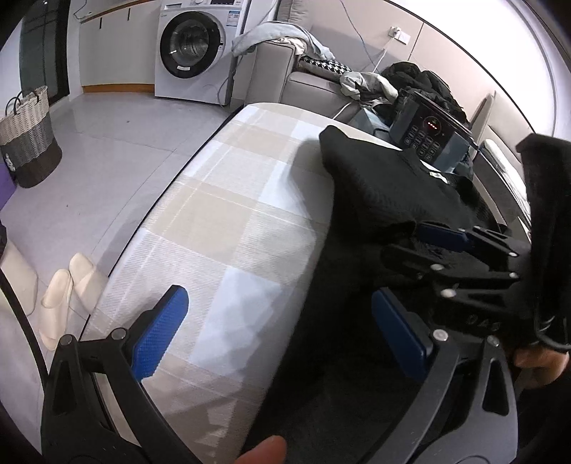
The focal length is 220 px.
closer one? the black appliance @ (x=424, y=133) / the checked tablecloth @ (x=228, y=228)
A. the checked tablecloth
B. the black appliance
A
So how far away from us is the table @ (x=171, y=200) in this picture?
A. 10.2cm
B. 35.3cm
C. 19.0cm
C
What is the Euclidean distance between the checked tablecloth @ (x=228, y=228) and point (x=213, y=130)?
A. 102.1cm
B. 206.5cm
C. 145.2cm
C
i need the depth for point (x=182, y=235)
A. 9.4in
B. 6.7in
B
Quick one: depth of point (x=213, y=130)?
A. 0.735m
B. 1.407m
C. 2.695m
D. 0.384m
B
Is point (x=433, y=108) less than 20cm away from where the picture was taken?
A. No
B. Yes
A
